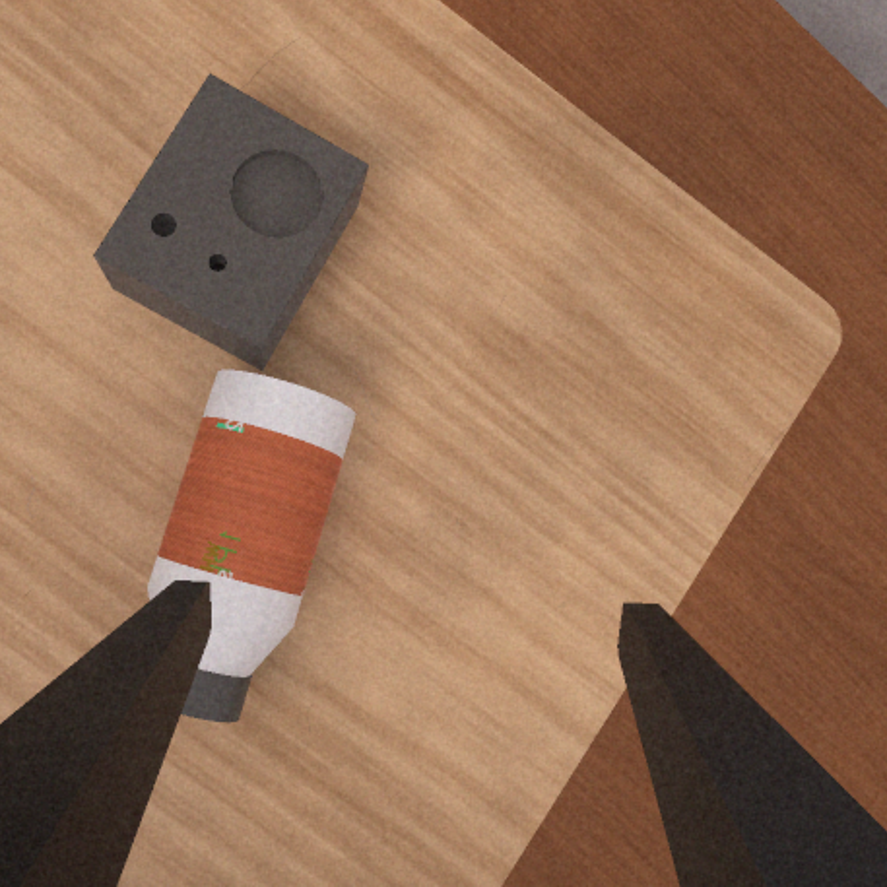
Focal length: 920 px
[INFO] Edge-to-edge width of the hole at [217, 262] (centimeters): 0.5cm
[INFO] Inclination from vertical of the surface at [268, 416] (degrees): 83°
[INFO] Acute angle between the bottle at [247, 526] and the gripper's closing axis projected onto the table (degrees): 77°
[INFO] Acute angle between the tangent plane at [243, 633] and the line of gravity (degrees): 54°
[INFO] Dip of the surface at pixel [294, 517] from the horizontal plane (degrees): 35°
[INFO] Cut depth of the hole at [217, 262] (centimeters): 1.0cm
